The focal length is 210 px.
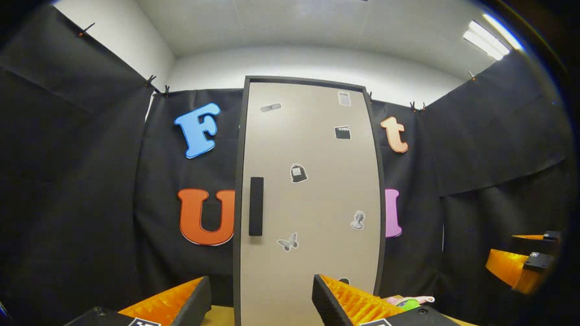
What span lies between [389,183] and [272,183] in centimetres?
84.0

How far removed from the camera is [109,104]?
0.67 m

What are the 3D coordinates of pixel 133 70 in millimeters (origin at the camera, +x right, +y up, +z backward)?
(-836, 633, -809)

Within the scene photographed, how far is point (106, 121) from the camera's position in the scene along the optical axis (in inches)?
26.10

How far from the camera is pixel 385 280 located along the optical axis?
88.5 cm

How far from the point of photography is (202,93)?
3.674 feet

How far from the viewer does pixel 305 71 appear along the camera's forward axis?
1793 mm

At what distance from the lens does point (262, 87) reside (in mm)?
560

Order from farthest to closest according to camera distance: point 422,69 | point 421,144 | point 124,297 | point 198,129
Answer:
point 422,69
point 421,144
point 198,129
point 124,297

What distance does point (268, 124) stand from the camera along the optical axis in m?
0.51

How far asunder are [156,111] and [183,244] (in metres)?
0.86

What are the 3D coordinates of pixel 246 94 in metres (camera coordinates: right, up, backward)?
(-0.117, 0.220, -0.546)

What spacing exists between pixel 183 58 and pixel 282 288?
2470 millimetres

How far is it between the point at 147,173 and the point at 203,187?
0.31m

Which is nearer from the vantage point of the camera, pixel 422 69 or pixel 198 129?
pixel 198 129

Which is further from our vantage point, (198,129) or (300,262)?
(198,129)

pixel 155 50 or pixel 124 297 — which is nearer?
pixel 124 297

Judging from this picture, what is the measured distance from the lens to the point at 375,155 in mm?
517

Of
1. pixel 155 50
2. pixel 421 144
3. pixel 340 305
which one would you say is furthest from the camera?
pixel 155 50

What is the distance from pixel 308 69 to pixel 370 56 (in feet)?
2.57

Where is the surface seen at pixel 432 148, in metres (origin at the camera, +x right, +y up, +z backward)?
(0.962, 0.142, -1.163)

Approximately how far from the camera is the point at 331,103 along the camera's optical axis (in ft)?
1.84

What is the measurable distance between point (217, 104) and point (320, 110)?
0.77 meters
